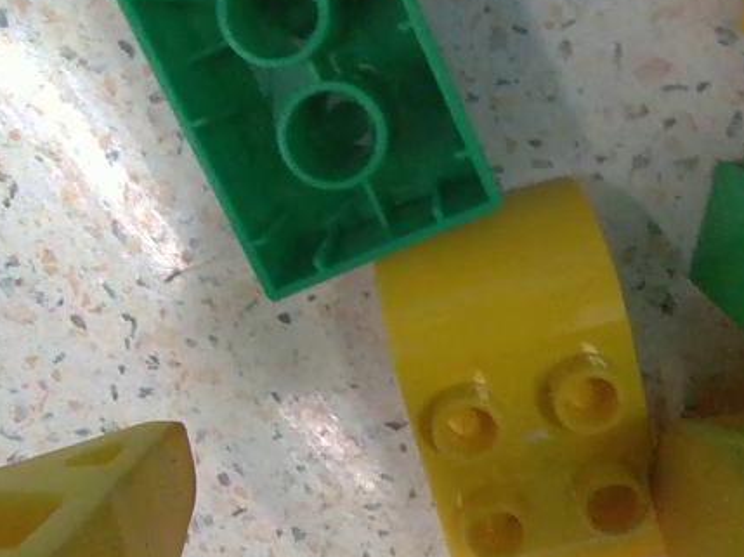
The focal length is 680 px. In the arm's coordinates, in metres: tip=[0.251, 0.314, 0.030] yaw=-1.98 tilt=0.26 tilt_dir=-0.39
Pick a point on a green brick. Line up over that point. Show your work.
Green brick: pixel (280, 9)
Where the gripper would land: (421, 455)
Gap right in the picture ≈ -0.018 m
Gap up in the picture ≈ 0.059 m
Picture right, in the arm's axes = (cos(yaw), sin(yaw)) = (cos(-1.98), sin(-1.98)) = (-0.398, -0.917)
Picture up, in the arm's axes = (-sin(yaw), cos(yaw)) = (0.917, -0.398)
Move = gap right · picture right + gap up · picture up = -0.018 · (-0.398, -0.917) + 0.059 · (0.917, -0.398) = (0.061, -0.007) m
New position = tip + move = (0.251, 0.314) + (0.061, -0.007) = (0.312, 0.307) m
Distance to move = √(0.061² + (-0.007)²) = 0.061 m
Lined up to begin with (within 0.02 m)? 0.061 ≥ 0.02, so no
